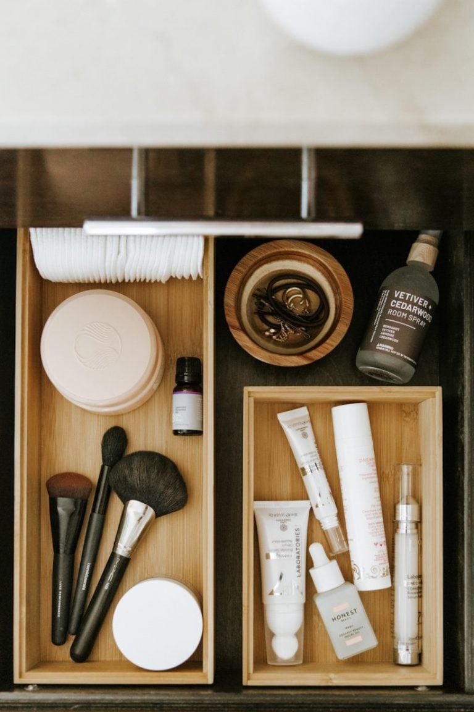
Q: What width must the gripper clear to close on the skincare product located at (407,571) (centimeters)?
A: 1.9 centimeters
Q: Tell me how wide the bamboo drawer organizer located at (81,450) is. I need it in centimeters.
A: 15.8 centimeters
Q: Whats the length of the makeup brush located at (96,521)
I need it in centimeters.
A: 17.1 centimeters
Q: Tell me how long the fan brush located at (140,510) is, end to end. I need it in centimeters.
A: 17.7 centimeters
